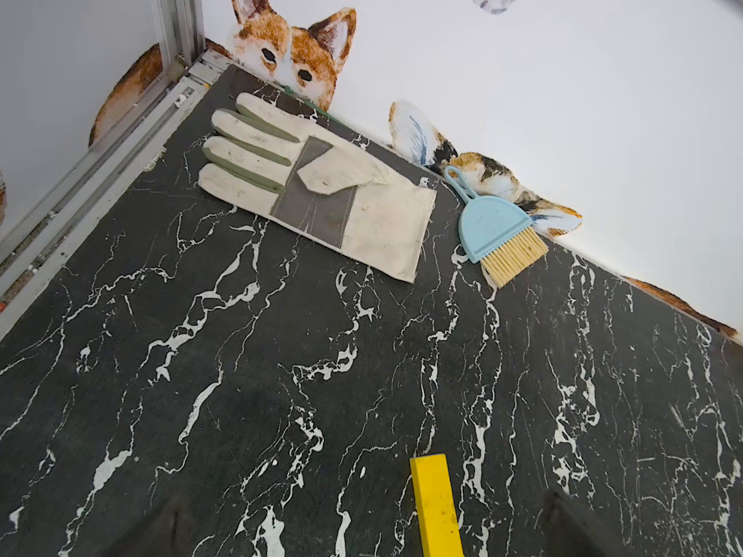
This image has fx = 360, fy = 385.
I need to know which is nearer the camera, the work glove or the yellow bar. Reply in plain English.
The yellow bar, I think.
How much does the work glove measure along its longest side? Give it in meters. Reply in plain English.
I'd guess 0.244 meters.
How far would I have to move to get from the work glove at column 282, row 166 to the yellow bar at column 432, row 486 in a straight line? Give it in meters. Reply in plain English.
Roughly 0.329 meters in a straight line.
